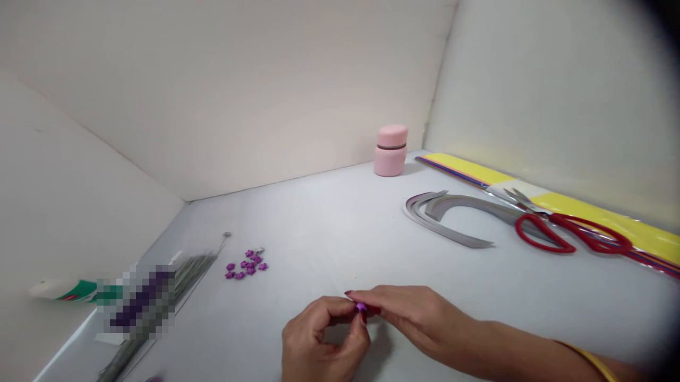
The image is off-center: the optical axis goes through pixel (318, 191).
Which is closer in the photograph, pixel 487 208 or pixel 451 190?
pixel 487 208

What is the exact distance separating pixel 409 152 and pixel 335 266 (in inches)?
21.59

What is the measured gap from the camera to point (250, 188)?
0.533 metres

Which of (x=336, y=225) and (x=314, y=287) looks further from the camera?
(x=336, y=225)

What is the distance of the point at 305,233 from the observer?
33.4 cm

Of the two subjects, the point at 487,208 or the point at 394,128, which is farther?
the point at 394,128

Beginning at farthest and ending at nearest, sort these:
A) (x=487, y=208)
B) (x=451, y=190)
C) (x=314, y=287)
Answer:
(x=451, y=190), (x=487, y=208), (x=314, y=287)

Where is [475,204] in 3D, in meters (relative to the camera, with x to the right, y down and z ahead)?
(0.318, 0.036, 0.336)

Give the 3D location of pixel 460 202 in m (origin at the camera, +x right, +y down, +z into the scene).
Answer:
(0.294, 0.032, 0.345)

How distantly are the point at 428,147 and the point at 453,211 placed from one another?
351 millimetres

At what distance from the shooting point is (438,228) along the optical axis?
30.0cm

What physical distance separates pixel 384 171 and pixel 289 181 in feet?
0.959

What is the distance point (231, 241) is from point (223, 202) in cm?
18.3

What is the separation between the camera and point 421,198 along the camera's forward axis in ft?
1.177

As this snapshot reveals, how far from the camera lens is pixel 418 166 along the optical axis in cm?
50.3

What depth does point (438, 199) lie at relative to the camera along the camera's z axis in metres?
0.355

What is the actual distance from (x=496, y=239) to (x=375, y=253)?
0.654 ft

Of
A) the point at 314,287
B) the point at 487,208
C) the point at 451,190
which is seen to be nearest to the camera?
the point at 314,287

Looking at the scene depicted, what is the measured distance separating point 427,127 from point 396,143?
258 millimetres

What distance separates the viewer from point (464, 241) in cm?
27.2

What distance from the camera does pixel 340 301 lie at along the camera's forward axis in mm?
177

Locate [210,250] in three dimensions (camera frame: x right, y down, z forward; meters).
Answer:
(-0.218, 0.158, 0.329)

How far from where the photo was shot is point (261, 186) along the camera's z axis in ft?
1.752
